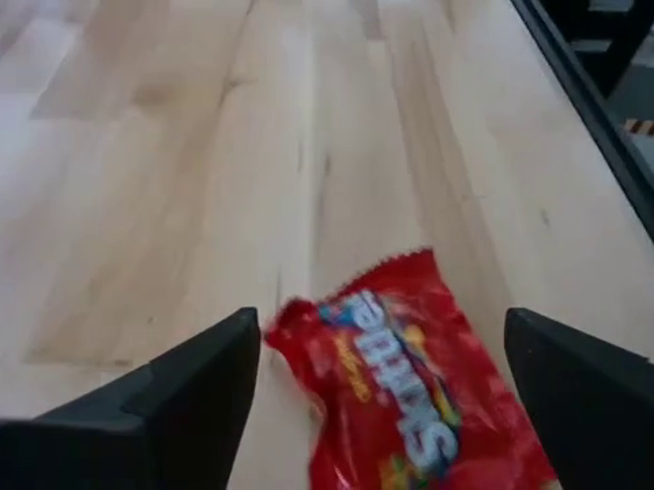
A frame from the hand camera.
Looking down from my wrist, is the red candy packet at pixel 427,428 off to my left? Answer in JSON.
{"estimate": false}
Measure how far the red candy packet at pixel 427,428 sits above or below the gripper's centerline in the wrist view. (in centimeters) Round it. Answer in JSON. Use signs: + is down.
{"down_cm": 3}
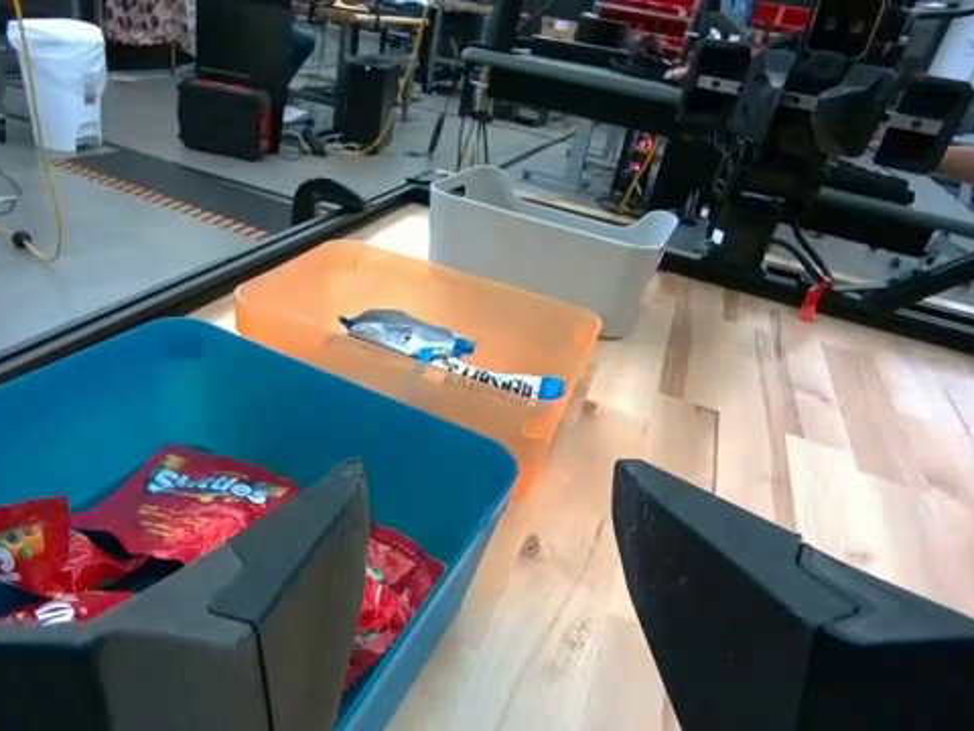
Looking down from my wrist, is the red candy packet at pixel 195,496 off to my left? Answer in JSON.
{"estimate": true}
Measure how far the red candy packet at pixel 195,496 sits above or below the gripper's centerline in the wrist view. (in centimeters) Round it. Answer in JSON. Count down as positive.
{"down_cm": 9}
